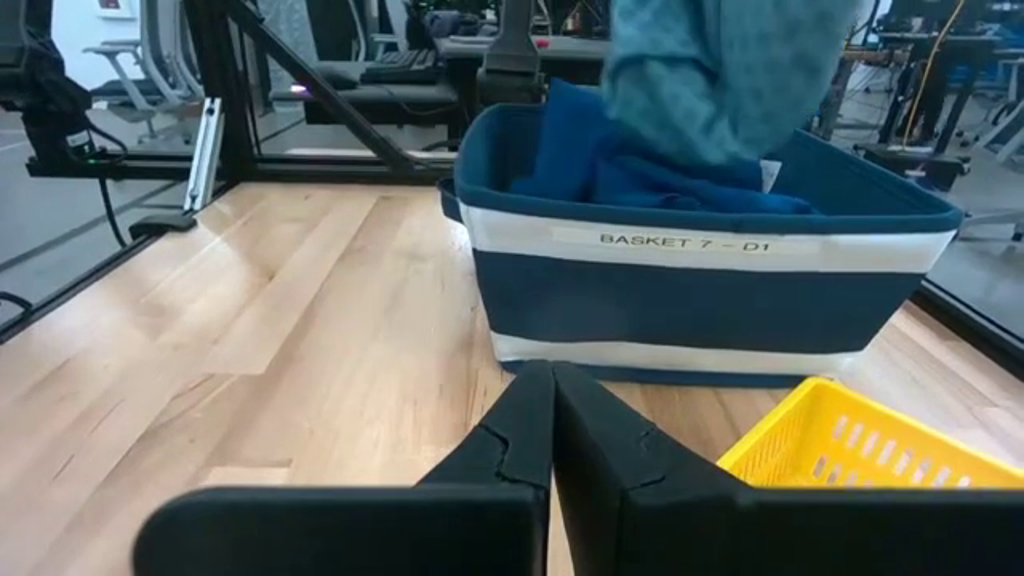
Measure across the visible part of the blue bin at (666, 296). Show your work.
Real size ≈ 24.7 cm
Edge pixels: (469, 232), (920, 278)
Size in pixels = √((920 − 469)² + (278 − 232)²) = 453 px
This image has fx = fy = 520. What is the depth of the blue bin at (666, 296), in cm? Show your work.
Distance from the camera = focal length × real size / size in pixels = 520 × 24.7 / 453 = 28.4 cm
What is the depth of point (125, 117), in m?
3.254
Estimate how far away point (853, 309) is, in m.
0.295
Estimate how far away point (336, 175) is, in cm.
69.7
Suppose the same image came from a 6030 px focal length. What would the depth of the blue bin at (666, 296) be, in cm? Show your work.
Distance from the camera = focal length × real size / size in pixels = 6030 × 24.7 / 453 = 328.8 cm
